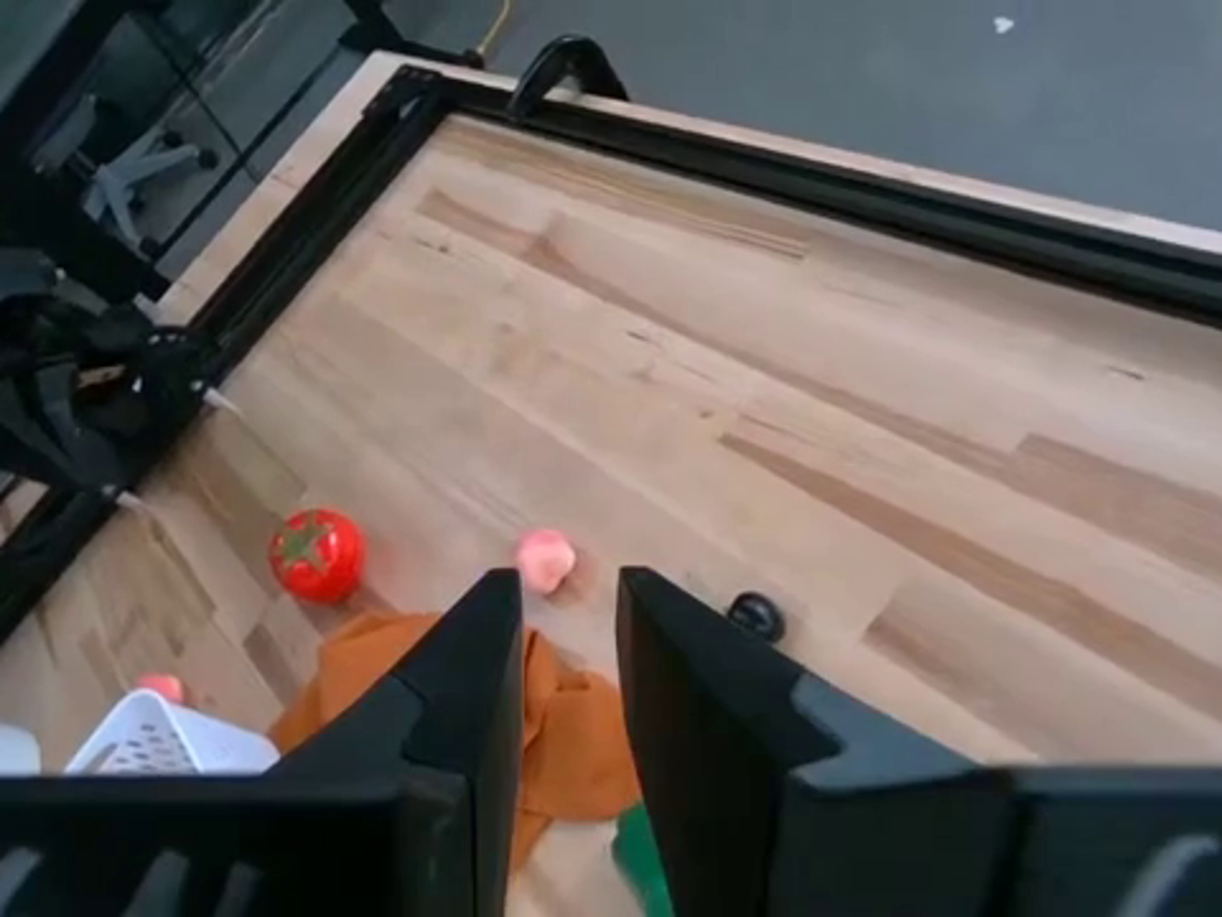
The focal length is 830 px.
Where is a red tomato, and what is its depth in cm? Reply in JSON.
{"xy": [316, 548], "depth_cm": 47.3}
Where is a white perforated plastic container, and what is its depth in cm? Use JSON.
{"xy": [154, 737], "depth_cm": 42.2}
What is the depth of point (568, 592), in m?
0.424
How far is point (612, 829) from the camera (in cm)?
35.8
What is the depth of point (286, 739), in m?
0.458
